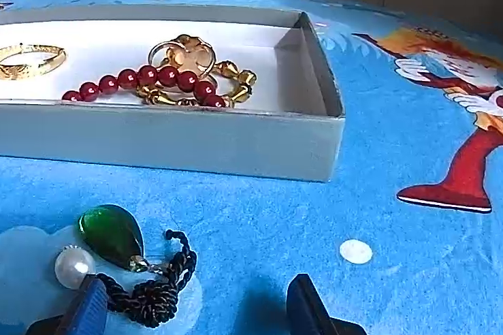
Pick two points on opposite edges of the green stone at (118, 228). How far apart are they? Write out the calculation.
True size ≈ 2.0 cm
Edges: (99, 257), (129, 212)
Apparent size = √((129 - 99)² + (257 - 212)²) = 54 px
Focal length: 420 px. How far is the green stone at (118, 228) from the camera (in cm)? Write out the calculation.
Distance from the camera = focal length · true size / apparent size = 420 · 2.0 / 54 = 15.6 cm
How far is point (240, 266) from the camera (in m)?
0.143
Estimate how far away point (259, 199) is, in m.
0.171
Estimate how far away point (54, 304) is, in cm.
12.8
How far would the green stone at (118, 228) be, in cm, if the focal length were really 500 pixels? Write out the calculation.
Distance from the camera = focal length · true size / apparent size = 500 · 2.0 / 54 = 18.5 cm
